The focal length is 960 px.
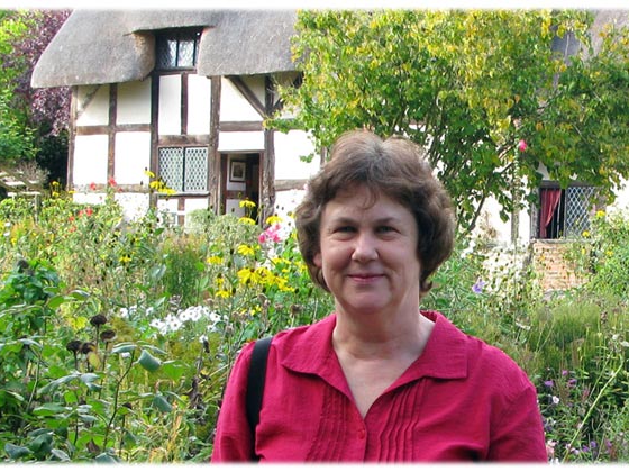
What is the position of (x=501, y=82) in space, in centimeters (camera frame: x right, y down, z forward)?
(165, -135, 849)

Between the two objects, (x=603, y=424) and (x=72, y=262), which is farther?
(x=72, y=262)

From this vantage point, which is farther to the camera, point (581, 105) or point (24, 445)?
point (581, 105)

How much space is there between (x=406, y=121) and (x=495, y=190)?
117cm

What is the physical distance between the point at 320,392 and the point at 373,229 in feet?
1.19

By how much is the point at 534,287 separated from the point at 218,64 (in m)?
9.38

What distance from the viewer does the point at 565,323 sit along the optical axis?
17.5 feet

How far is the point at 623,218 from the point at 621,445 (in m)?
5.68

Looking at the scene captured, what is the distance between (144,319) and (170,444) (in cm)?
118

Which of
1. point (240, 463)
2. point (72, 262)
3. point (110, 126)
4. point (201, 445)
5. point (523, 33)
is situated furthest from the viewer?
point (110, 126)

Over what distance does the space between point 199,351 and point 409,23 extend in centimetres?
576

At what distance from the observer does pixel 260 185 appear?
16.3m

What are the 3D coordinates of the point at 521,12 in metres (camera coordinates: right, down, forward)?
(1.83, -1.96, 8.49)

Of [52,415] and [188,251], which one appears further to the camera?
[188,251]

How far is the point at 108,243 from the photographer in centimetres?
579

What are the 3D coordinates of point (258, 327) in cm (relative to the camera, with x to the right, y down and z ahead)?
(-24, 40, 417)

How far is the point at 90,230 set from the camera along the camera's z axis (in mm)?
6107

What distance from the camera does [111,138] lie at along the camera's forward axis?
54.5 ft

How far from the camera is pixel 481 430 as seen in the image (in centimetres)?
191

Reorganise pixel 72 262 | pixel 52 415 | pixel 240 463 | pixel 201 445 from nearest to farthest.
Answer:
1. pixel 240 463
2. pixel 52 415
3. pixel 201 445
4. pixel 72 262

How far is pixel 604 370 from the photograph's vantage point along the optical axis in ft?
13.9

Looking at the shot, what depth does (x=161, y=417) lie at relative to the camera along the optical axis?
358 cm

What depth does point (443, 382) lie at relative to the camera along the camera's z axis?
1988 mm
